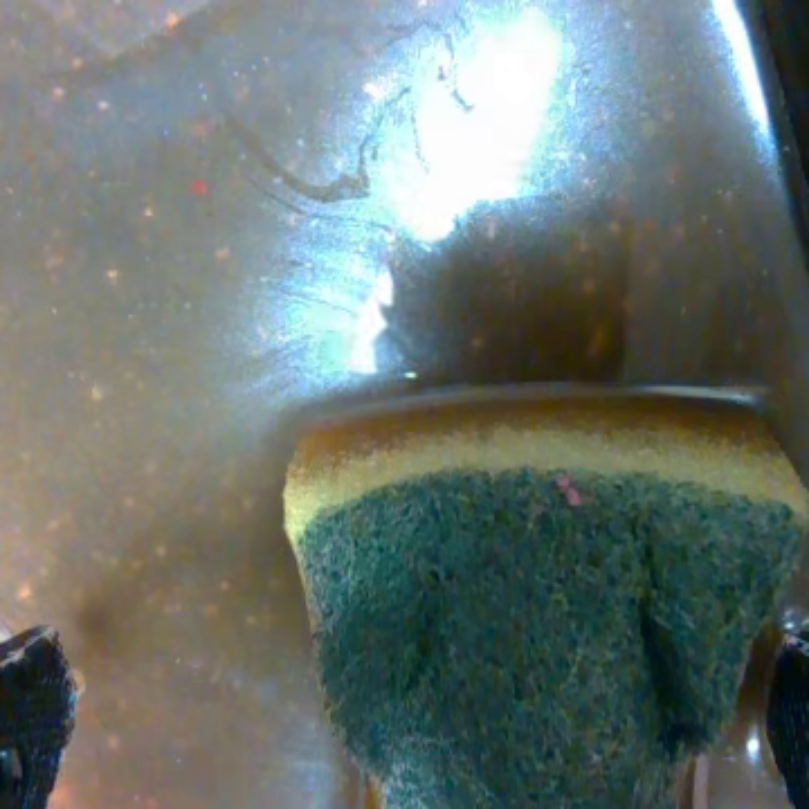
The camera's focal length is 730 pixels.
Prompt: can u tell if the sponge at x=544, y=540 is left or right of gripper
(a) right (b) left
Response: (a)

